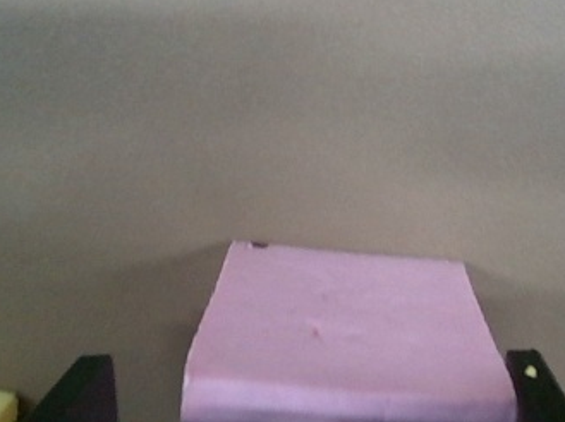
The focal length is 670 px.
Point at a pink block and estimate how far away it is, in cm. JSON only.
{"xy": [349, 403], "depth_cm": 12.1}
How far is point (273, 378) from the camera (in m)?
0.12
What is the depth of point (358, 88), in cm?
16.7
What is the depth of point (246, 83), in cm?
16.7
